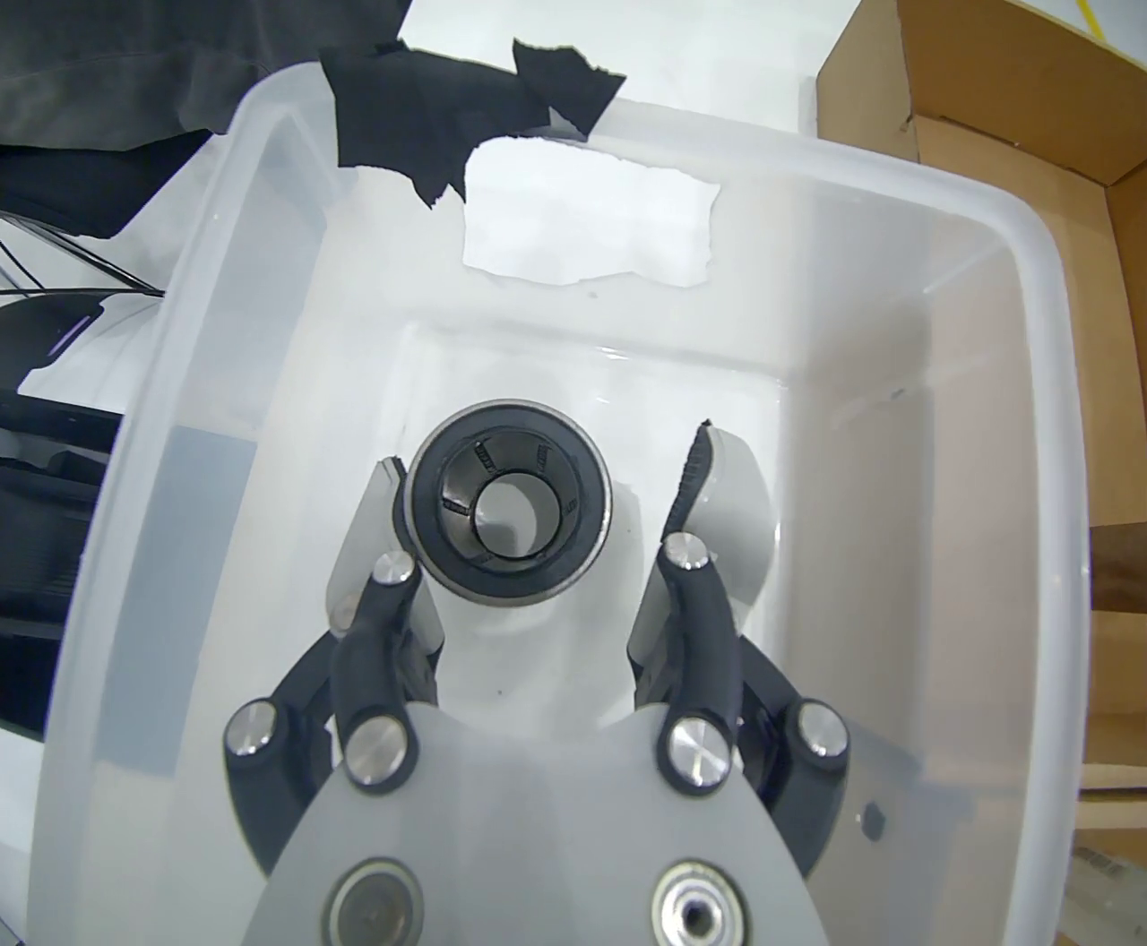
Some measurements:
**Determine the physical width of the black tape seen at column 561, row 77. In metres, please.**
Close to 0.012 m.

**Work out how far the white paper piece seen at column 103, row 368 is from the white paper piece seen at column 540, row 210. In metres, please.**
My estimate is 0.530 m.

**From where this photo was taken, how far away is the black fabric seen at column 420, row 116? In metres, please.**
Close to 0.098 m.

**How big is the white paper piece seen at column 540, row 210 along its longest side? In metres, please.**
I'd say 0.070 m.

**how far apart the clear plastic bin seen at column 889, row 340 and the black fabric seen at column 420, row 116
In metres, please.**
~0.154 m

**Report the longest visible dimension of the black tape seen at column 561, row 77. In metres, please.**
Best guess, 0.023 m.

